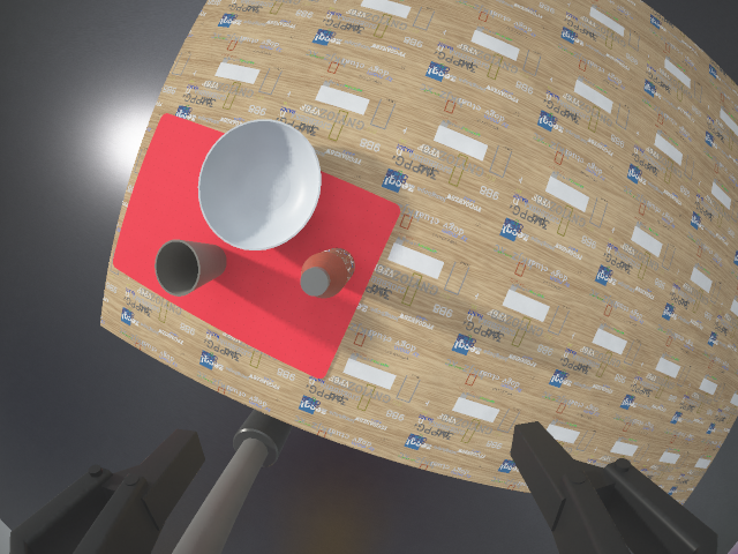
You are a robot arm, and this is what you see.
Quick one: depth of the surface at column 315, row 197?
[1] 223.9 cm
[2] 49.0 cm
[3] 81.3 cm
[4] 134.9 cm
[2] 49.0 cm
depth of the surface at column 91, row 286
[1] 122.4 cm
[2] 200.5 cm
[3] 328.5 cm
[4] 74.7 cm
[1] 122.4 cm
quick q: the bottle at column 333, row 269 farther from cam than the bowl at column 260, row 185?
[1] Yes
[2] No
[2] No
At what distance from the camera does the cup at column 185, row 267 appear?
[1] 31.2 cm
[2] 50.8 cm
[2] 50.8 cm
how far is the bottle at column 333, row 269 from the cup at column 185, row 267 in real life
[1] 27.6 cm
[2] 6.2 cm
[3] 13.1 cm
[1] 27.6 cm
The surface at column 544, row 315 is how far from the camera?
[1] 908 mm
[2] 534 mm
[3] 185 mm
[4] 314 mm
[2] 534 mm
